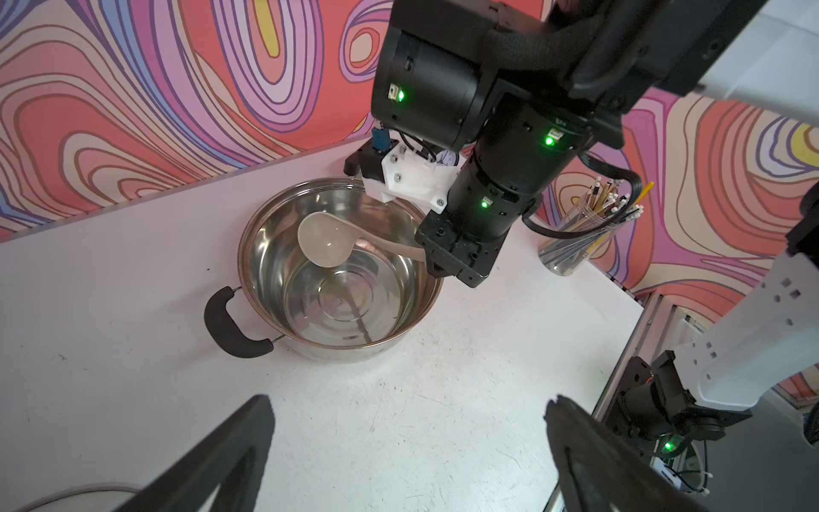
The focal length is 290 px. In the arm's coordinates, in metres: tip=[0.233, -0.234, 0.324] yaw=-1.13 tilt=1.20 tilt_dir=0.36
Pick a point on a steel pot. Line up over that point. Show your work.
Steel pot: at (342, 312)
Spot straight below the gripper: (351, 487)
Error right in the image ≈ -0.043 m
Error up in the image ≈ 0.203 m
Image right, in the arm's axes = (cos(yaw), sin(yaw)) = (cos(-1.13), sin(-1.13)) = (0.427, -0.904)
Image up, in the arm's axes = (-sin(yaw), cos(yaw)) = (0.904, 0.427)
Move = error right * image right + error up * image up = -0.043 * (0.427, -0.904) + 0.203 * (0.904, 0.427) = (0.165, 0.126) m
Target = tip + move = (0.233, -0.234) + (0.165, 0.126) = (0.398, -0.108) m
Length of the move = sqrt(0.165^2 + 0.126^2) = 0.208 m
Lined up to begin with (within 0.02 m)? 0.208 >= 0.02, so no
